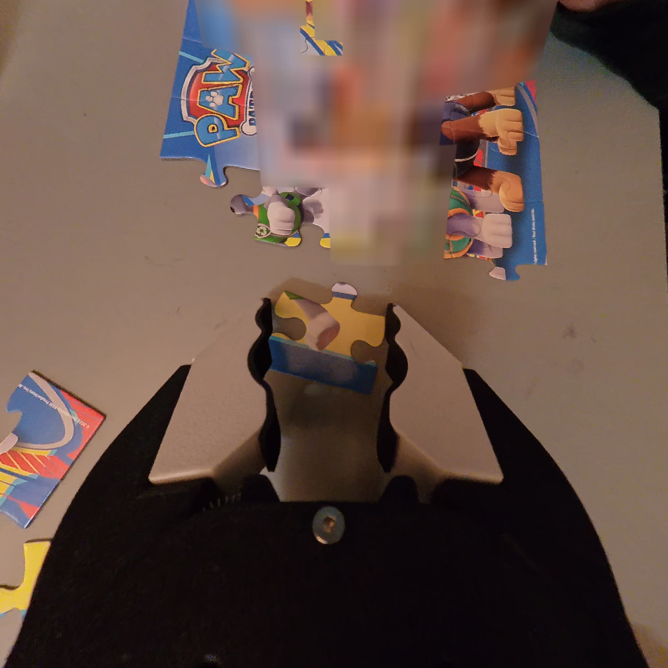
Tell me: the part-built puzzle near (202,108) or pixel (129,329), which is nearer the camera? Pixel (129,329) is closer.
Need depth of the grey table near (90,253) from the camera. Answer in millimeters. Around 152 millimeters.
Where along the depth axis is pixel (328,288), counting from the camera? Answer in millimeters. Somewhere near 159 millimeters.
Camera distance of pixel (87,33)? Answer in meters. Maybe 0.173 meters.
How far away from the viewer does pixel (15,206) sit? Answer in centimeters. Roughly 15.3 centimeters.
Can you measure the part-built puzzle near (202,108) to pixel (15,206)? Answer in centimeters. 11.7 centimeters
